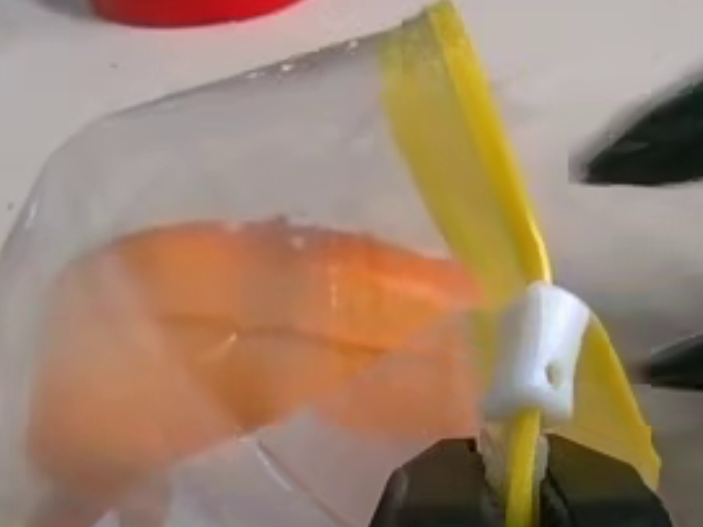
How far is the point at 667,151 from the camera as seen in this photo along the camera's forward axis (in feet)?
0.678

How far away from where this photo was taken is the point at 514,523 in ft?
0.258

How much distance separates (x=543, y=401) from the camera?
88 mm

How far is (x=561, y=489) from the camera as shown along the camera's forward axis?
3.03 inches

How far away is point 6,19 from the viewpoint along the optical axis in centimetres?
48.7
